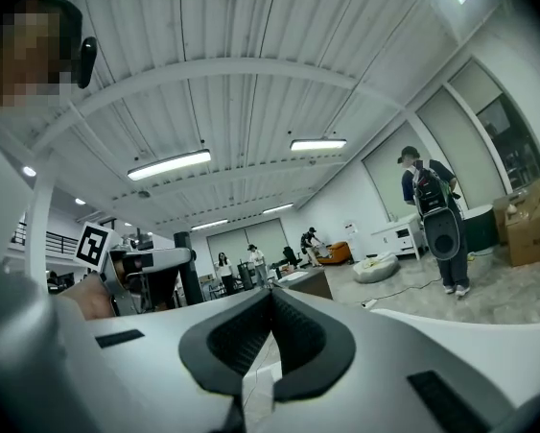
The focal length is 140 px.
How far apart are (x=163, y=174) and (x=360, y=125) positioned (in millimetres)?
3956

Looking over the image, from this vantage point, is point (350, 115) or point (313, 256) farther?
point (313, 256)

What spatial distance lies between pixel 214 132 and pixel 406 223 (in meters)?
3.680

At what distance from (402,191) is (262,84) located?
3.399 m

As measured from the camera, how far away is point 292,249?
5030 millimetres

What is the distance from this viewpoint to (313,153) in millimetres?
3138

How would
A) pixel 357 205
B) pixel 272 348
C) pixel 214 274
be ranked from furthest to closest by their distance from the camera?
pixel 214 274, pixel 357 205, pixel 272 348

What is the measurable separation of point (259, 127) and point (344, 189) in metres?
3.176

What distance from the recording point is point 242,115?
1751mm

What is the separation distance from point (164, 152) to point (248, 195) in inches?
104.26

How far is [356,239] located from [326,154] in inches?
101.63

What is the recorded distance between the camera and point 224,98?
1423 mm

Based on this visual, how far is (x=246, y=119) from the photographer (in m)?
1.829

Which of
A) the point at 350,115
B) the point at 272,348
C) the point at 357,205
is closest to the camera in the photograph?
the point at 272,348

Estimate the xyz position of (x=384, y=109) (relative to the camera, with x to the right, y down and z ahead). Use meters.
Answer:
(2.272, -2.169, 2.064)

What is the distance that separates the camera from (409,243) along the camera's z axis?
84.35 inches

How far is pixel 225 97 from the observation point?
4.651 ft

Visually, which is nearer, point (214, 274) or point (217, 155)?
point (217, 155)

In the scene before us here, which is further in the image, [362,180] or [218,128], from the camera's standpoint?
[362,180]

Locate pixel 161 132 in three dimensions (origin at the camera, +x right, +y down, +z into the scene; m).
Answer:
(-1.415, -1.088, 1.503)

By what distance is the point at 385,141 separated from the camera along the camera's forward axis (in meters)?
2.594

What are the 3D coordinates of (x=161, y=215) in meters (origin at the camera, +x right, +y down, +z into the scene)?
(-2.955, -0.037, 3.465)

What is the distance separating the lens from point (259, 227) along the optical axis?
510.3 centimetres
